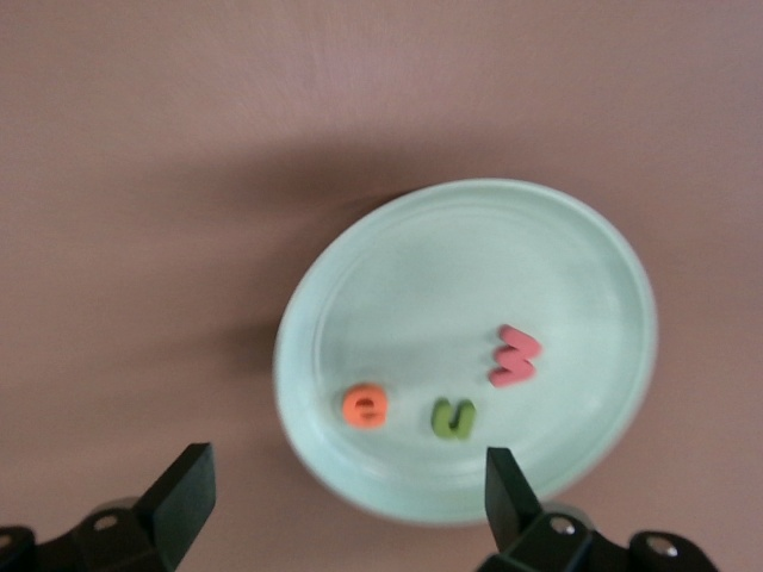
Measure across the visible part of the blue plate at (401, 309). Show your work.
True span: about 19.9 cm
Opposite edges: (281, 414), (649, 285)
Span in pixels = sqrt((649 - 281)^2 + (414 - 285)^2) = 390 px
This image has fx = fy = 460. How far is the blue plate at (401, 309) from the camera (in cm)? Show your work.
Depth = focal length * true span / span in pixels = 460 * 19.9 / 390 = 23.5 cm
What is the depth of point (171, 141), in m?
0.212
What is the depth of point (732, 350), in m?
0.280
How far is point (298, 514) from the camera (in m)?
0.291
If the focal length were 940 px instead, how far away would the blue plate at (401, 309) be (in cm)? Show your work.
Depth = focal length * true span / span in pixels = 940 * 19.9 / 390 = 48.0 cm
